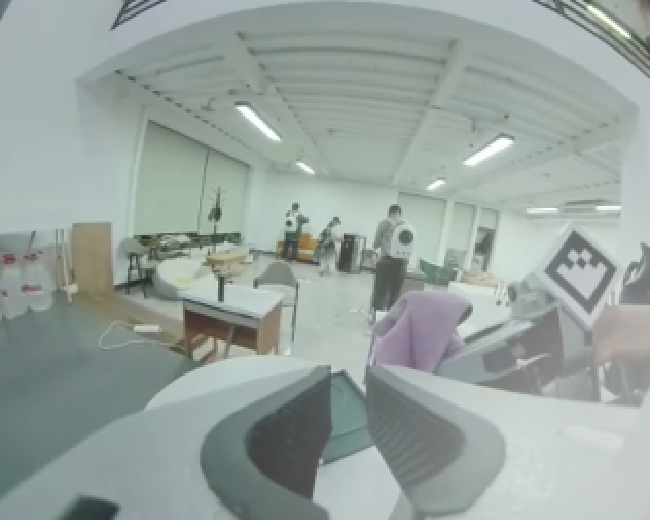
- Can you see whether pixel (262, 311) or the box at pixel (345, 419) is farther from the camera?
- pixel (262, 311)
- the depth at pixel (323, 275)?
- roughly 5.29 m
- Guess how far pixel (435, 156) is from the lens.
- roughly 3.65 m
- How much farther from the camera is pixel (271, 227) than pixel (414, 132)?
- roughly 2.71 m
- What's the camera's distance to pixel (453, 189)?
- roughly 4.52 m
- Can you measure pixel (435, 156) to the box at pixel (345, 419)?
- roughly 4.46 m
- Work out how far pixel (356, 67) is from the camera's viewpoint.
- roughly 1.83 m
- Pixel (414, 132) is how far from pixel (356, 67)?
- roughly 1.56 m
